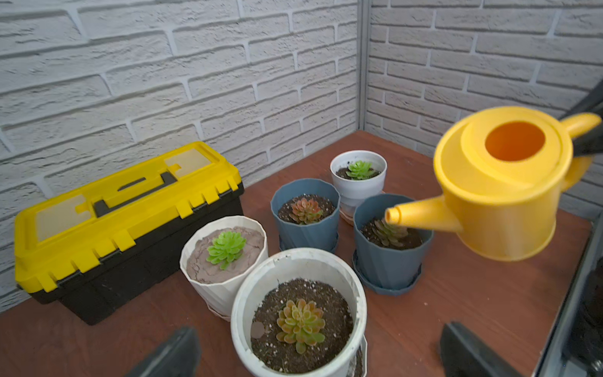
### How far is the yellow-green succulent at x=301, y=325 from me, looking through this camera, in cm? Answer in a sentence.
Measured from the camera, the yellow-green succulent at x=301, y=325 is 33 cm away.

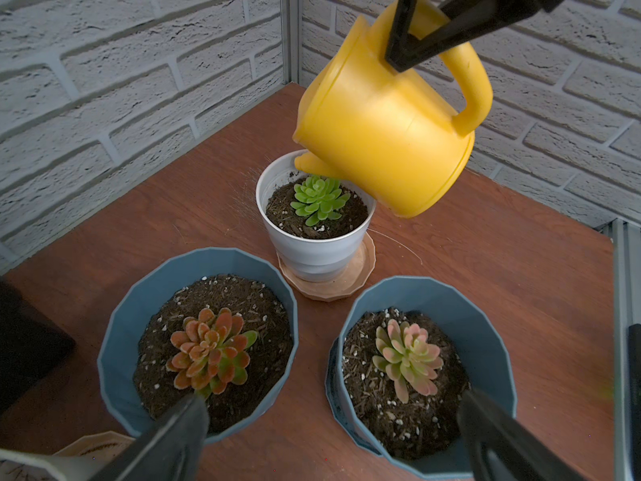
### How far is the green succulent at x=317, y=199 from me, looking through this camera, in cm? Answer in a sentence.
Measured from the camera, the green succulent at x=317, y=199 is 31 cm away.

